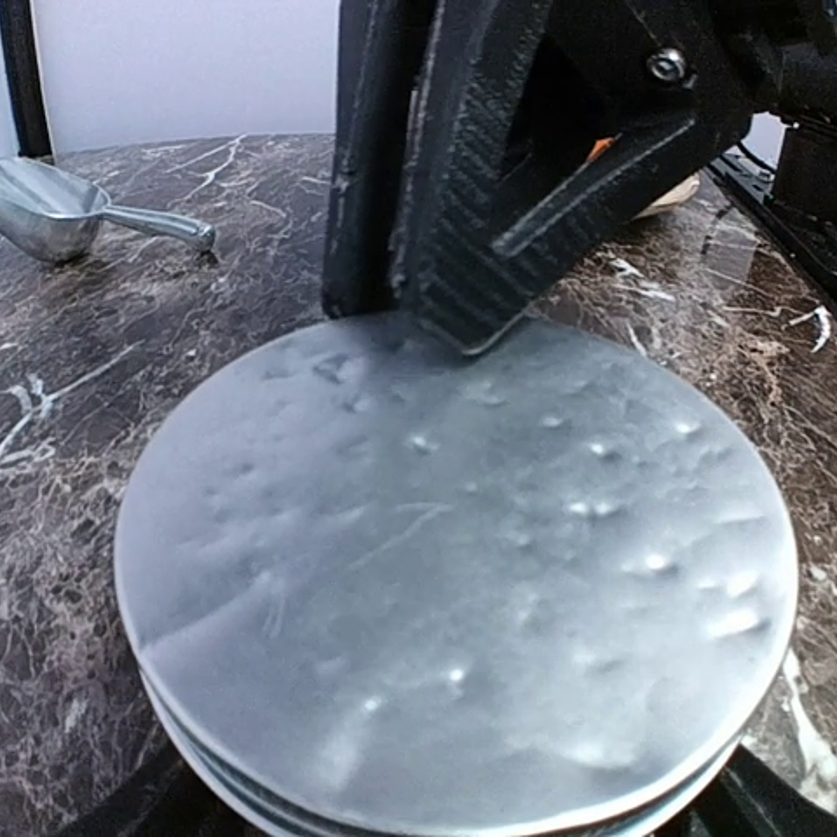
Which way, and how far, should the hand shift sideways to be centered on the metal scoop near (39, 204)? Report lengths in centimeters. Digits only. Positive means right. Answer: -21.7
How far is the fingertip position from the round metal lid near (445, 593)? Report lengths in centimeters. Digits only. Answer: 5.2
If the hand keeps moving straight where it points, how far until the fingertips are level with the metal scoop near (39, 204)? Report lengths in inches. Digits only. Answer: 8.7
